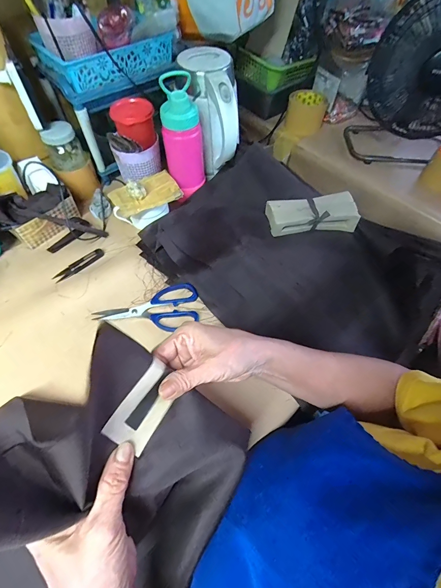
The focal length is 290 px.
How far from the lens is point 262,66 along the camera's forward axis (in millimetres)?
766

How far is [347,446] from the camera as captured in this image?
24.9cm

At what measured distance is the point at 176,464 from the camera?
10.40 inches

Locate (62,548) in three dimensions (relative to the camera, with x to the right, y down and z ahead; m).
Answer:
(-0.109, 0.176, 0.202)

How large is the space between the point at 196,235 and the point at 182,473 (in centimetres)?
42.1

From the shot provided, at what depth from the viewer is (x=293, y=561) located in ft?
0.599

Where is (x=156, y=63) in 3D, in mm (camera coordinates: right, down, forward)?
(-132, -474, 599)

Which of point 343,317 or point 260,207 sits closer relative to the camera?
point 343,317

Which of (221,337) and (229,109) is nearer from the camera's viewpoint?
(221,337)

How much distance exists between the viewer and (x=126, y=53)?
0.547 metres

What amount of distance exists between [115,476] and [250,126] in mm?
971

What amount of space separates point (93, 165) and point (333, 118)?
0.693 meters

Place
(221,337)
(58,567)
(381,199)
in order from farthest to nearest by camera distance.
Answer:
1. (381,199)
2. (221,337)
3. (58,567)

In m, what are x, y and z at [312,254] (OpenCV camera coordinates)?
(0.174, -0.074, 0.551)

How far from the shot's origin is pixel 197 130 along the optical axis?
541 mm

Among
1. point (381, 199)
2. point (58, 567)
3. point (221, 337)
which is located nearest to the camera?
point (58, 567)

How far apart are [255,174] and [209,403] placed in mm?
472

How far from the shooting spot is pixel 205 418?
286 millimetres

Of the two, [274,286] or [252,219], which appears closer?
[274,286]

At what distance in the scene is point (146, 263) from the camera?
557 millimetres

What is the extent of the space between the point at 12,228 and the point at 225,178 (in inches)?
15.86

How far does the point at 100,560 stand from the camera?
0.197m
